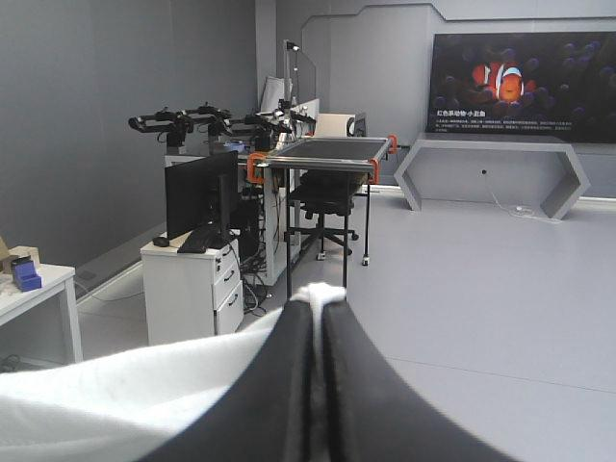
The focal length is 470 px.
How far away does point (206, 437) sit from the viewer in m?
0.065

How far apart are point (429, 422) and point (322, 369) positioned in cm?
3.9

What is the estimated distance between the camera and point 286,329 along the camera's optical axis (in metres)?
0.100

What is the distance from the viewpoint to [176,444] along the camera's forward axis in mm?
63

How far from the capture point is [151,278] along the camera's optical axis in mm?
2367

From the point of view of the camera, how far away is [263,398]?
0.249ft

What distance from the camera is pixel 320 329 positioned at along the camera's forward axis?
0.106m

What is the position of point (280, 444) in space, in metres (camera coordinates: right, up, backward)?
(-0.003, -0.031, -0.063)

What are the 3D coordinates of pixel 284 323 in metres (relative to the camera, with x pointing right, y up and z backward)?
(-0.005, -0.025, -0.103)

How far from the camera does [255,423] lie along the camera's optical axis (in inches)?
2.71

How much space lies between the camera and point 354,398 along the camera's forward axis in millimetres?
75

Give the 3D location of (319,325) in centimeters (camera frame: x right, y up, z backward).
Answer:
(0.3, -2.6, -10.7)

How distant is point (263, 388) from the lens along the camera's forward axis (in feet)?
0.259
